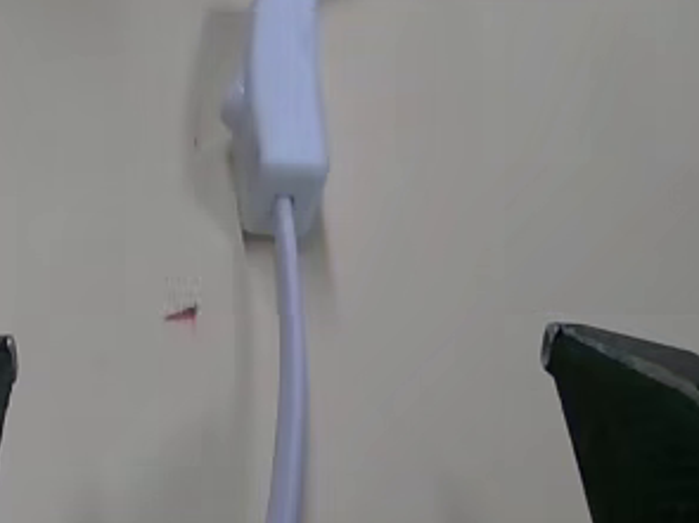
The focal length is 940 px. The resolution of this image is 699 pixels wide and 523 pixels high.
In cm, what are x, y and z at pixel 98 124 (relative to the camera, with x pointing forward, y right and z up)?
(20.7, -5.7, 3.1)

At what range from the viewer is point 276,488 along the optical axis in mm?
175

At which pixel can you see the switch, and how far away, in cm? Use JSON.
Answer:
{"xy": [283, 136], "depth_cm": 18.8}

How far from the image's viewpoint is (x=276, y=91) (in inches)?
7.64

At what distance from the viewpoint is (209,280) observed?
19.5 cm

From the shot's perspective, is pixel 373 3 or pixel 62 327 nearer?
pixel 62 327

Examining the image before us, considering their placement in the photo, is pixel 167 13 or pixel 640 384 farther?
pixel 167 13

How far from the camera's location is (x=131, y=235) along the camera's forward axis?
19.5cm

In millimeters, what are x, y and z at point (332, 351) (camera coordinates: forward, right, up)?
(194, -4, -19)

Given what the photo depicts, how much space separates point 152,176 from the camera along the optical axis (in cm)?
20.4

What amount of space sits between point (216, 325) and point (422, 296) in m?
0.046

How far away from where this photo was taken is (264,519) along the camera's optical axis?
172 mm

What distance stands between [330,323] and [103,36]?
9.0 centimetres

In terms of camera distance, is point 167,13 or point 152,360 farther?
point 167,13

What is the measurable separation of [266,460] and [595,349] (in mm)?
93

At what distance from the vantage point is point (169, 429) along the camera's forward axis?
0.175 m

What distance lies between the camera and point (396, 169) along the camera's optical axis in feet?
0.734

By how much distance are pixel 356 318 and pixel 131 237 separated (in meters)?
0.050
